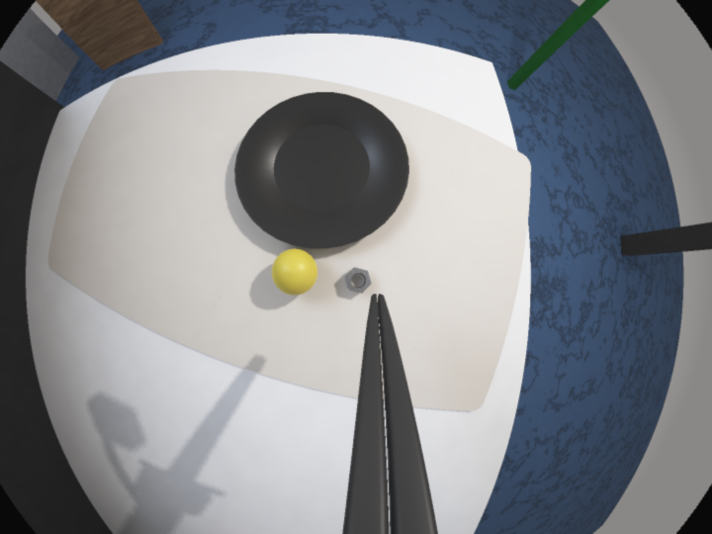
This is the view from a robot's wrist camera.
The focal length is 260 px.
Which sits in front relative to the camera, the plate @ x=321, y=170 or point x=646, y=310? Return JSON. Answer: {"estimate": "plate @ x=321, y=170"}
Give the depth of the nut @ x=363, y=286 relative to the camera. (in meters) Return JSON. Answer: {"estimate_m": 0.210}
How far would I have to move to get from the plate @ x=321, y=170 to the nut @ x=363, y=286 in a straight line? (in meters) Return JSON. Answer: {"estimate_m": 0.107}
